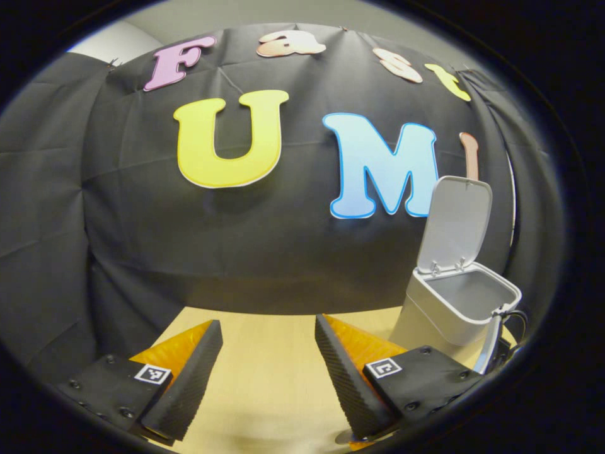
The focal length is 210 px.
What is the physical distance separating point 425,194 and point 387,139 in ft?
0.697

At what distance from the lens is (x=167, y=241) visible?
1.654ft

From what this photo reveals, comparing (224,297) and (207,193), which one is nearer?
(207,193)

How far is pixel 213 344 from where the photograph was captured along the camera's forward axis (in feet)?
0.348

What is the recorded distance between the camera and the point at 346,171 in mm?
503

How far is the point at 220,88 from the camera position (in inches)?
18.79

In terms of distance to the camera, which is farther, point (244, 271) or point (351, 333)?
point (244, 271)

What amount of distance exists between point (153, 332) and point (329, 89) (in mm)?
1281

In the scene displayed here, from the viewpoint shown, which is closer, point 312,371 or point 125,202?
point 312,371

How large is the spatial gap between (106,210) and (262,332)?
28.67 inches

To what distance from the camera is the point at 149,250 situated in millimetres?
504

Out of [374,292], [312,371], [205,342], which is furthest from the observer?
[374,292]

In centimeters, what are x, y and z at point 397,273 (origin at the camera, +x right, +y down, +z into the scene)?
(30.9, 16.4, 57.1)

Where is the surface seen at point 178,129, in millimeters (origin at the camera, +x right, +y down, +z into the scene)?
(-361, -347, 452)

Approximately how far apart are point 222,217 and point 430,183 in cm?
63.5

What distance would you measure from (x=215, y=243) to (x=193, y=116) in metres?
0.462

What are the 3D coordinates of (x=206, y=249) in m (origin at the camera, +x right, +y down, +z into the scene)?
(-0.273, 0.074, 0.519)

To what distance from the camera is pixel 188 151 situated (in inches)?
18.31

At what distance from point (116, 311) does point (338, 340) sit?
3.333 feet

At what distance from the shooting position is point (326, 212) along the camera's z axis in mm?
521

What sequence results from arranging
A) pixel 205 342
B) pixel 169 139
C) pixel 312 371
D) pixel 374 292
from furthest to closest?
1. pixel 374 292
2. pixel 169 139
3. pixel 312 371
4. pixel 205 342

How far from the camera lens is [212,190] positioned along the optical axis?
48.6 cm

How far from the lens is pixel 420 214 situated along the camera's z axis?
52.5 centimetres
